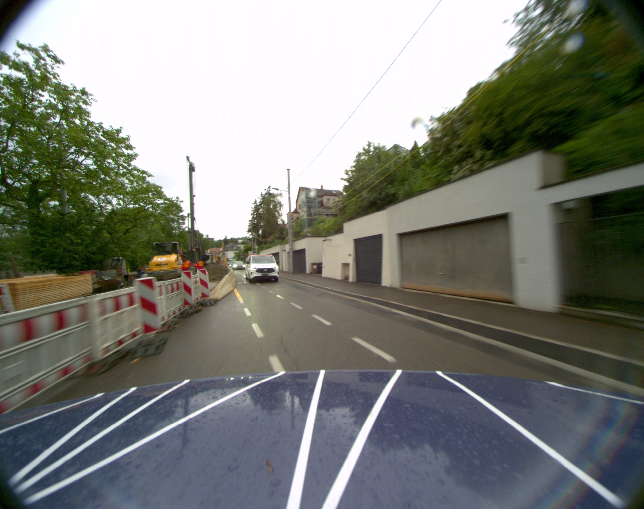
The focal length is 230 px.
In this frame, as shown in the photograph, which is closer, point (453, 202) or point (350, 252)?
point (453, 202)

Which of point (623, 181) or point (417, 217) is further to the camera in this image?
point (417, 217)

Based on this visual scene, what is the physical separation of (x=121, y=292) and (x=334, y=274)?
41.9 feet

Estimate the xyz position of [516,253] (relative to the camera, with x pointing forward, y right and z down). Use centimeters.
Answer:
(532, 454, -8)

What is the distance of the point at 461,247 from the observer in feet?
22.3

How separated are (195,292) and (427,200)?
325 inches

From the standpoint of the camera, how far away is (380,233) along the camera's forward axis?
34.6 ft

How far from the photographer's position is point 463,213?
6.45 metres

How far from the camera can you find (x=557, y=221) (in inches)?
187

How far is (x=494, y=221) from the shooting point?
587cm

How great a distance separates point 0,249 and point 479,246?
2041 cm

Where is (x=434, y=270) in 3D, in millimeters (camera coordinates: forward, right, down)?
(7682, 3771, 459)

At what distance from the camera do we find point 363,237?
1182 cm

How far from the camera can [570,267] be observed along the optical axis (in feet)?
16.8

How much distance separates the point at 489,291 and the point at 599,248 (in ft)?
7.22

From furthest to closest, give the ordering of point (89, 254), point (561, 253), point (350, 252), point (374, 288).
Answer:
point (89, 254) → point (350, 252) → point (374, 288) → point (561, 253)

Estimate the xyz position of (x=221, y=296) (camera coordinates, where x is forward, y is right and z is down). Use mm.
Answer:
(9385, -4214, 1631)

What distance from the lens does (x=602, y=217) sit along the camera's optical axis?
5.06 m

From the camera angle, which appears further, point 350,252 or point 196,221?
point 196,221

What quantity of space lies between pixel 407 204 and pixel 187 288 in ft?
26.0

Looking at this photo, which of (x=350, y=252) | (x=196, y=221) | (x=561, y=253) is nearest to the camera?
(x=561, y=253)

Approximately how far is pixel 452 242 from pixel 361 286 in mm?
5457

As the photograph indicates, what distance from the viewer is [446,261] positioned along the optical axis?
7.24 meters
